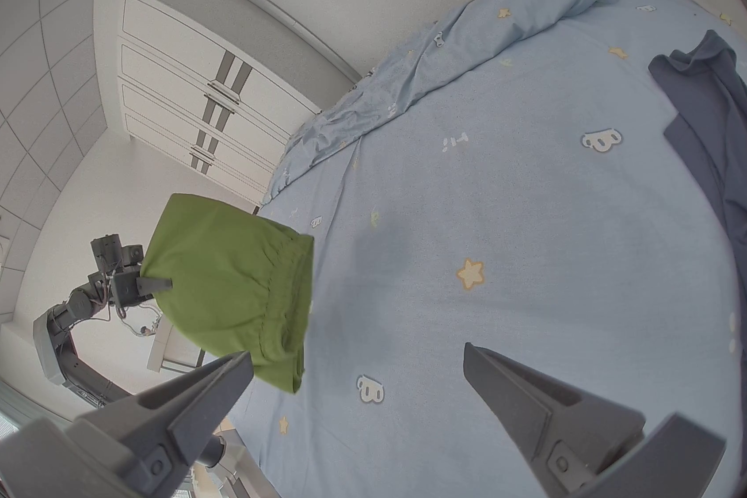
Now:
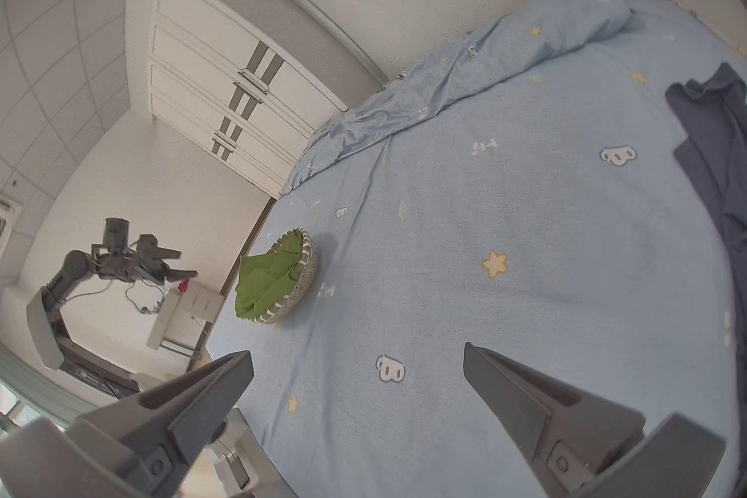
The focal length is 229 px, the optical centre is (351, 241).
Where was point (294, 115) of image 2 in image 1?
[268, 122]
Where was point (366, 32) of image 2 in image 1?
[333, 31]
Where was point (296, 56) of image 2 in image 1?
[264, 63]
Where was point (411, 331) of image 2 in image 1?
[388, 350]
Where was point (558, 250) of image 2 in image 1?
[539, 256]
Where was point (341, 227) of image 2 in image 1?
[317, 237]
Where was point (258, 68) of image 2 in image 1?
[227, 78]
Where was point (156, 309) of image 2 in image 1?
[153, 330]
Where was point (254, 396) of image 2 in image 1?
[248, 417]
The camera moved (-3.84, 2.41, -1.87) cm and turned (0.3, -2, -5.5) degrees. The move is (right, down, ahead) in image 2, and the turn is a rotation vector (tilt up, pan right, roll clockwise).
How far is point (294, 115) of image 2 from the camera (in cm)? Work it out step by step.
Match in image 1: (268, 122)
Lens distortion: too large to triangulate
Depth ≈ 141.0 cm
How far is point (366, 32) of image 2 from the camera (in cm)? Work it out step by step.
Match in image 1: (333, 31)
Lens distortion: too large to triangulate
Depth ≈ 118.4 cm
